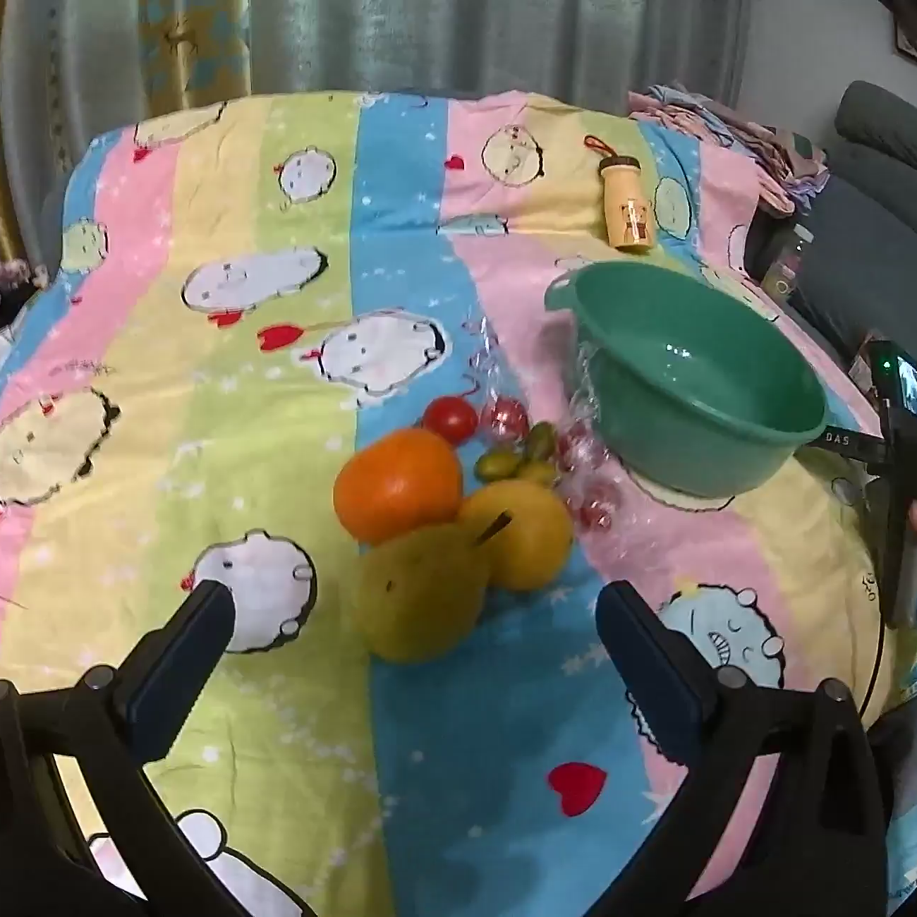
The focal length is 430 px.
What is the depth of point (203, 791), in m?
0.129
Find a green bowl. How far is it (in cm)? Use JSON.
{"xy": [742, 399], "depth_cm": 29.5}
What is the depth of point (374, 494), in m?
0.193
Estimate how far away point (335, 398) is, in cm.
29.5
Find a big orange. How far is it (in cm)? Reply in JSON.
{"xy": [397, 485], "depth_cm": 19.2}
